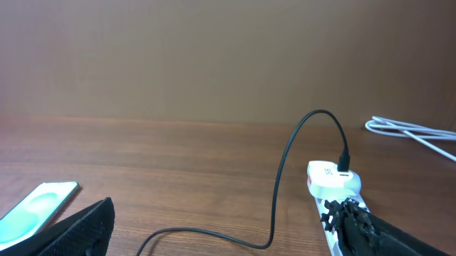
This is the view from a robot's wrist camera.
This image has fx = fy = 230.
The gripper's remaining advance to be level with the phone at pixel (30, 215) is 16.8 centimeters.
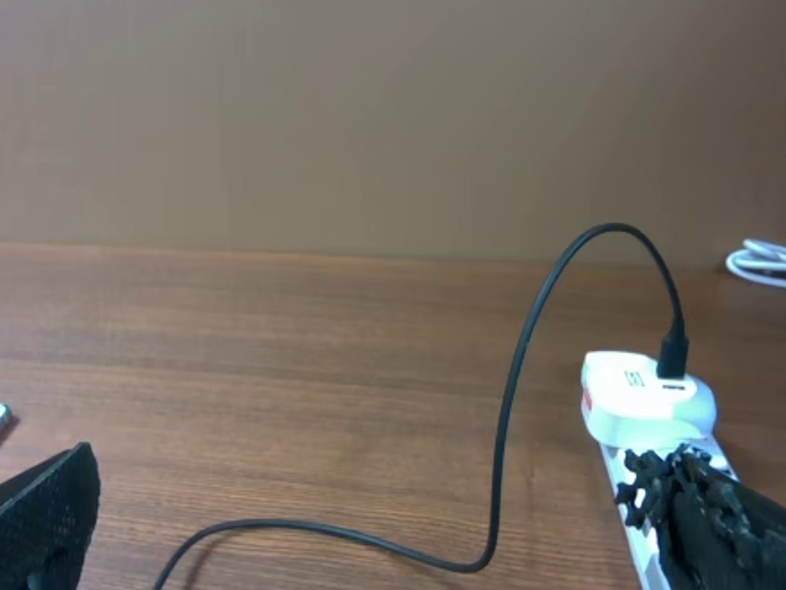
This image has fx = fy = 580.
The gripper's remaining advance to be level with the white plug at pixel (646, 412) is 18.9 centimeters.
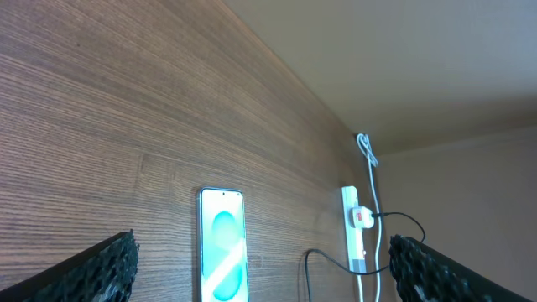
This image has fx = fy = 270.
The gripper's remaining advance to be level with the phone at pixel (222, 273) is 13.4 centimeters.
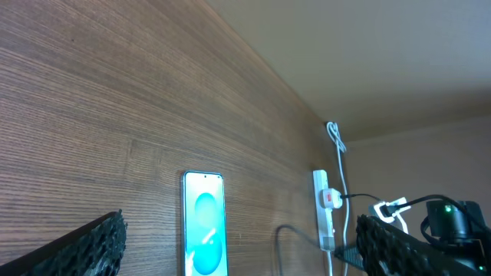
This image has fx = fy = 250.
The gripper's remaining advance to be level with the phone at pixel (203, 188) is 18.2 centimeters.
